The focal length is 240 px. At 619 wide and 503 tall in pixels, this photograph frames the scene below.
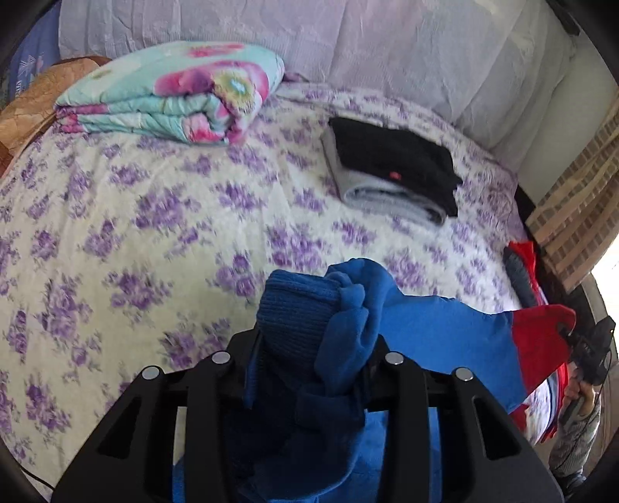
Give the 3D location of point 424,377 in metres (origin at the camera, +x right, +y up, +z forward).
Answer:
(0.039, -0.041, 0.065)

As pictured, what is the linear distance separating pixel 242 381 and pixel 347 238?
25.9 centimetres

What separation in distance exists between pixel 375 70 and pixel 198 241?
2.252 feet

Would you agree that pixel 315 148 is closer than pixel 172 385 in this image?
No

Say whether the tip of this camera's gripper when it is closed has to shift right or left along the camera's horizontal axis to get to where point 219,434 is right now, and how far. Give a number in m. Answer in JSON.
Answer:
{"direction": "left", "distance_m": 0.022}

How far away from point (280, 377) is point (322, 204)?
0.27 meters

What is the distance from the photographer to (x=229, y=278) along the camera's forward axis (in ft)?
0.69

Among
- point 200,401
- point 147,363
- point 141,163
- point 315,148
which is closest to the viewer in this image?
point 200,401

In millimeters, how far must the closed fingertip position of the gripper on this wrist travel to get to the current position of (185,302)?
111

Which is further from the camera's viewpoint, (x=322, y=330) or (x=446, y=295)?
(x=446, y=295)

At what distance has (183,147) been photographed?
0.960 feet

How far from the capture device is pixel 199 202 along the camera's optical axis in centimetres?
24.1

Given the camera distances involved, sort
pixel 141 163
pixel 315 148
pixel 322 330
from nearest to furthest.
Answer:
pixel 322 330 < pixel 141 163 < pixel 315 148

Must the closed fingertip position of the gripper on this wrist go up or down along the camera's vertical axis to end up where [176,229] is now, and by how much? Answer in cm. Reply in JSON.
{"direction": "up", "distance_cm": 6.0}

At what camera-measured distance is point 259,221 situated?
0.871ft

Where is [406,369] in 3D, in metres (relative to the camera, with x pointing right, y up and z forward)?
(0.034, -0.040, 0.070)

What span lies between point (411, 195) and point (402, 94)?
1.403 ft

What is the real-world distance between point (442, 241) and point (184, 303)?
1.404ft

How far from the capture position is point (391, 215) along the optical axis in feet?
1.25

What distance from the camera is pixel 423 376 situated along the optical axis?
65 millimetres

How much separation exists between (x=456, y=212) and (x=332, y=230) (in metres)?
0.29

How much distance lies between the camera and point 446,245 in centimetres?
39.7

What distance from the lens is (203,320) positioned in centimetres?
17.4

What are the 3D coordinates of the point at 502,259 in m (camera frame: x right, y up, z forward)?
(0.541, -0.014, 0.495)

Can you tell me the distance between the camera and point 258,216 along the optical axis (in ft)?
0.88

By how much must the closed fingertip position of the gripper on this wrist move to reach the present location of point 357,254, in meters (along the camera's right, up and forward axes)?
(0.064, 0.034, 0.170)

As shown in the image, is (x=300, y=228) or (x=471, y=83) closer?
(x=300, y=228)
